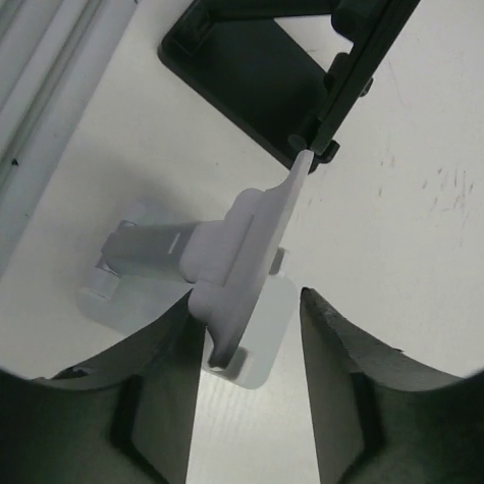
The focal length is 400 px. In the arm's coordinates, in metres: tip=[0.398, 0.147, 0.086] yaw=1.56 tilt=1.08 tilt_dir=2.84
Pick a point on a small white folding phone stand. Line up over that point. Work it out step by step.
Small white folding phone stand: pixel (234, 255)
Where the gripper would land: (186, 297)
Gap right in the image ≈ -0.024 m (measured in the arm's xy plane; from this camera angle, the point appears right of the landing spot)
Gap up in the image ≈ 0.011 m
Image right, in the arm's axes = (cos(yaw), sin(yaw)) = (cos(1.56), sin(1.56)) = (0.011, 1.000)
Image up, in the arm's axes = (-sin(yaw), cos(yaw)) = (-1.000, 0.011)
Move = gap right * image right + gap up * image up = -0.024 * (0.011, 1.000) + 0.011 * (-1.000, 0.011) = (-0.011, -0.024) m
Goal = tip + move = (0.398, 0.147) + (-0.011, -0.024) = (0.387, 0.123) m
Length of the move = sqrt((-0.011)^2 + (-0.024)^2) = 0.026 m
Lined up before the move (within 0.02 m)? 0.026 >= 0.02, so no
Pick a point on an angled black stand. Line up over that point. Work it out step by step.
Angled black stand: pixel (246, 71)
Where the gripper would land: (186, 297)
Gap right in the image ≈ 0.029 m
Gap up in the image ≈ 0.131 m
Image right, in the arm's axes = (cos(yaw), sin(yaw)) = (cos(1.56), sin(1.56)) = (0.011, 1.000)
Image up, in the arm's axes = (-sin(yaw), cos(yaw)) = (-1.000, 0.011)
Move = gap right * image right + gap up * image up = 0.029 * (0.011, 1.000) + 0.131 * (-1.000, 0.011) = (-0.131, 0.030) m
Goal = tip + move = (0.398, 0.147) + (-0.131, 0.030) = (0.267, 0.177) m
Length of the move = sqrt((-0.131)^2 + 0.030^2) = 0.134 m
Lined up before the move (within 0.02 m)? 0.134 >= 0.02, so no
